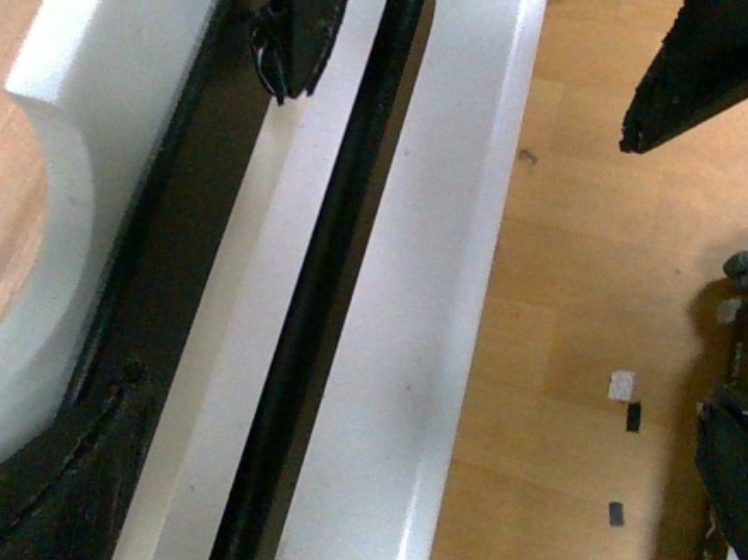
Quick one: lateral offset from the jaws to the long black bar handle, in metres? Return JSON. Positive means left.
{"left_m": 0.025}

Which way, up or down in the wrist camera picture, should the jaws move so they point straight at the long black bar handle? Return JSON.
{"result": "down"}

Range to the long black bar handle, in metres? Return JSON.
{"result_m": 0.102}

